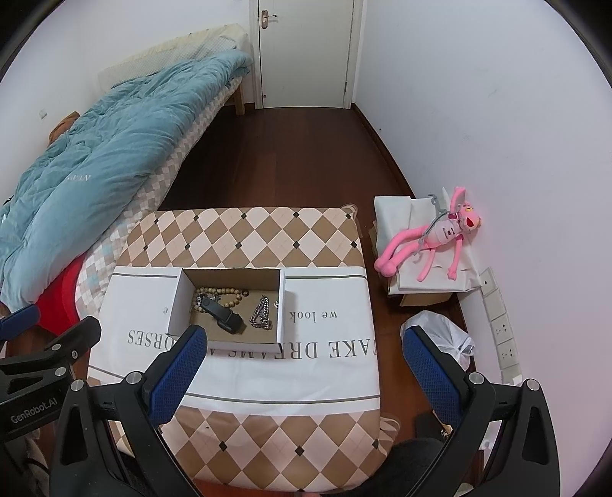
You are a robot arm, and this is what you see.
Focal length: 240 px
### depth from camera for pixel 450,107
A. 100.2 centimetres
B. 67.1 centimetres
B

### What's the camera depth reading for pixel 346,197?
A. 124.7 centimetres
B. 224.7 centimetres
A

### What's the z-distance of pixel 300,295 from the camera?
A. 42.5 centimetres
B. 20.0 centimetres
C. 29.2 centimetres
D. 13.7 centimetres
A

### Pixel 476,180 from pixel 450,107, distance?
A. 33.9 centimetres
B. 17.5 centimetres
A

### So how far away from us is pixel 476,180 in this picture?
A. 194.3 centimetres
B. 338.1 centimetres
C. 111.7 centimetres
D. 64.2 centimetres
D

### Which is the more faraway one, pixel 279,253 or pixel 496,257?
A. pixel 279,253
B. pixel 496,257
B

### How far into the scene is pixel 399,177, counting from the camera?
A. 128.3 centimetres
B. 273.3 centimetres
A

